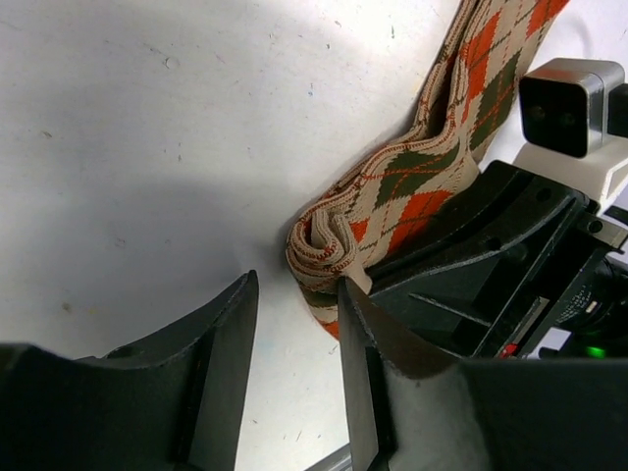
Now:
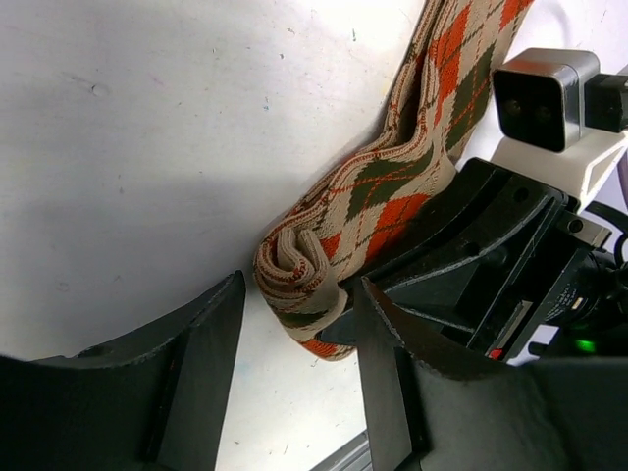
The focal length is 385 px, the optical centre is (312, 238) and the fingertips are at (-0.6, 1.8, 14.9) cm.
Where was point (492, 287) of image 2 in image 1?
[510, 284]
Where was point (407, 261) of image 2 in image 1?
[430, 253]
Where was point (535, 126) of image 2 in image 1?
[558, 132]
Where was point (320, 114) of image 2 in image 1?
[357, 104]
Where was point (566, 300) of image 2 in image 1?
[581, 302]
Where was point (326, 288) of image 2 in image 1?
[353, 271]
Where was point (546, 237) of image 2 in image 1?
[565, 237]
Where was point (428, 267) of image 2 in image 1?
[450, 259]
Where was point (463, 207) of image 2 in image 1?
[486, 205]
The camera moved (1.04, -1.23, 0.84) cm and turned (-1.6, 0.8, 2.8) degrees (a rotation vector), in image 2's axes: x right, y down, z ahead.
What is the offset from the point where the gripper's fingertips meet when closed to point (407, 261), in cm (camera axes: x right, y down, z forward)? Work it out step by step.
Match in image 1: (430, 253)
Lens distortion: small
Corrected for the turn = (430, 253) rotated by (1.6, -0.8, -2.8) degrees = (424, 237)
Shift in y = 237 - 261 = -24 px
Pixels from centre = 237 - 238 = -1 px
Depth = (focal length · move down - pixels from centre · move ahead) / shift = (385 · (-1.23) - (-1) · 0.84) / (-24) = (-473.55 - (-0.84)) / (-24) = -472.71 / (-24) = 19.7 cm
Right of the camera = (x - centre x) · depth / focal length = (407 - 312) · 19.7 / 385 = 4.9 cm
Down from the camera = (y - centre y) · depth / focal length = (261 - 238) · 19.7 / 385 = 1.2 cm
From the fingertips = (right, down, depth) - fingertips = (4.9, 1.2, 19.7) - (-0.6, 1.8, 14.9) = (5.5, -0.6, 4.8) cm
Is that point where the fingertips would close? no
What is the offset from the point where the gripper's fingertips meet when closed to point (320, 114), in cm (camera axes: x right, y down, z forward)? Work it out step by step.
Match in image 1: (357, 104)
Lens distortion: small
Corrected for the turn = (357, 104) rotated by (1.6, -0.8, -2.8) degrees = (345, 90)
Shift in x = 345 - 320 = 25 px
Pixels from centre = 345 - 312 = 33 px
Depth = (focal length · move right - pixels from centre · move ahead) / shift = (385 · 1.04 - 33 · 0.84) / 25 = (400.4 - 27.72) / 25 = 372.68 / 25 = 14.9 cm
Right of the camera = (x - centre x) · depth / focal length = (320 - 312) · 14.9 / 385 = 0.3 cm
Down from the camera = (y - centre y) · depth / focal length = (114 - 238) · 14.9 / 385 = -4.8 cm
From the fingertips = (right, down, depth) - fingertips = (0.3, -4.8, 14.9) - (-0.6, 1.8, 14.9) = (0.9, -6.6, 0.0) cm
Is that point where the fingertips would close? no
